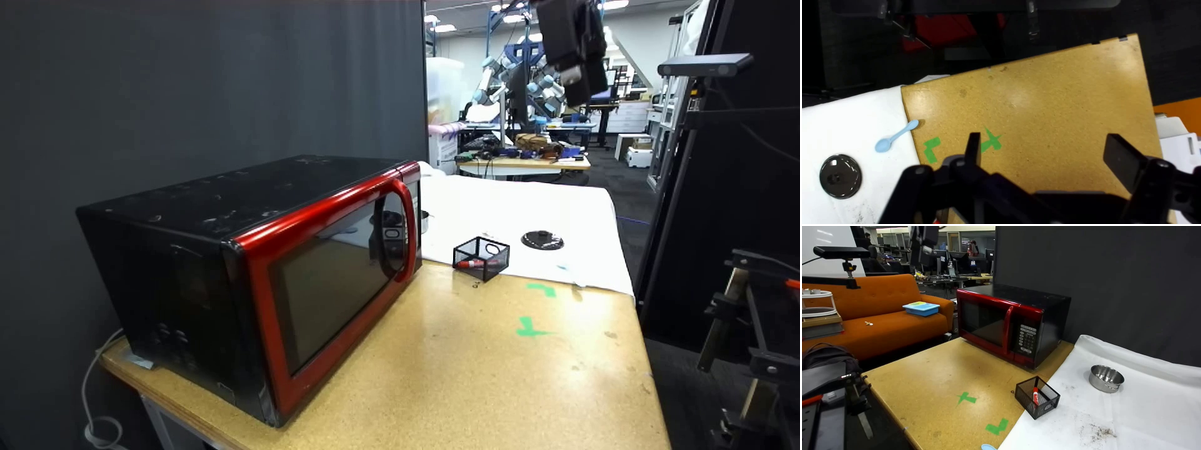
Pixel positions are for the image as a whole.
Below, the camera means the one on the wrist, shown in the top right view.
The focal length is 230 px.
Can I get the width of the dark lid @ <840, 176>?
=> roughly 4.4in
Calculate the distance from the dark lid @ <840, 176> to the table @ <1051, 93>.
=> roughly 23.1in
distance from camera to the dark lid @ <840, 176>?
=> roughly 23.7in
